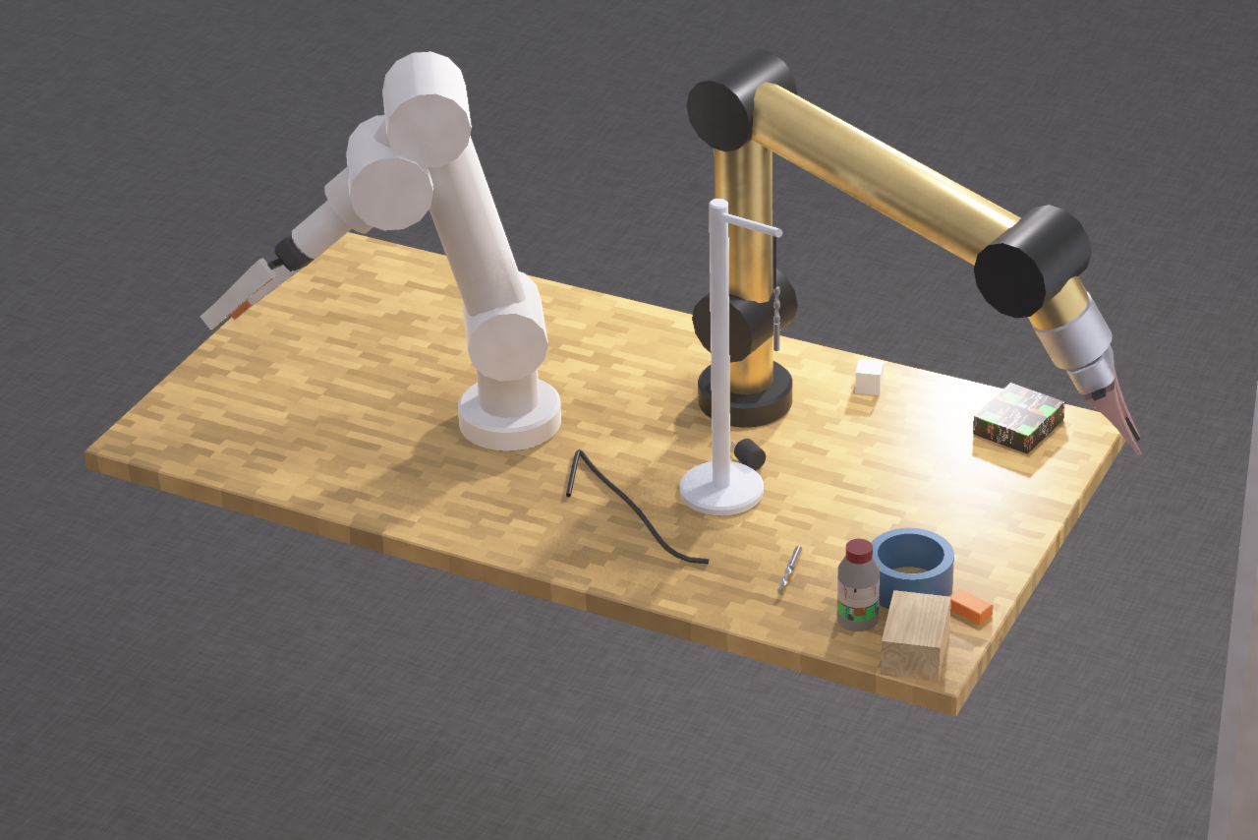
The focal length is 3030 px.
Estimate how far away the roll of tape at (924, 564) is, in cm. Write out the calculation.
Actual span: about 8.6 cm
Opposite edges: (879, 570), (953, 561)
Span in the image = sqrt((953 - 879)^2 + (570 - 561)^2) = 75 px
Depth = focal length * actual span / span in the image = 3030 * 8.6 / 75 = 347.4 cm
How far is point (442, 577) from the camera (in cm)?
495.8
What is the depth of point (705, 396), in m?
3.76
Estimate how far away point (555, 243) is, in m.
5.83
